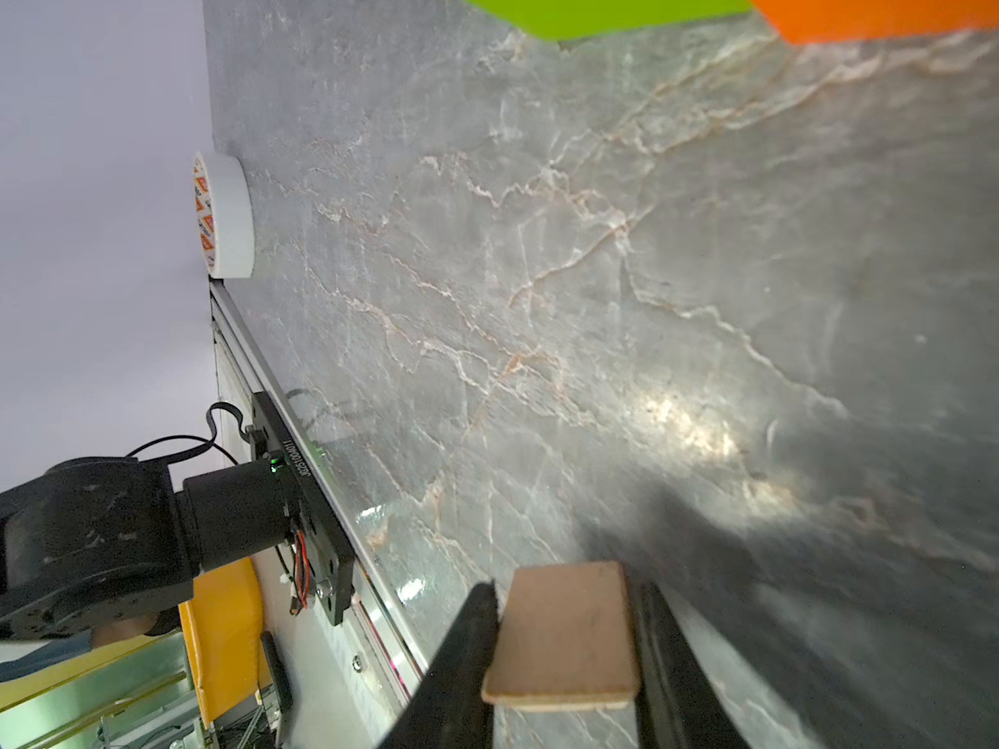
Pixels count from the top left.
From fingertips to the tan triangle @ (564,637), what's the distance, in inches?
0.5
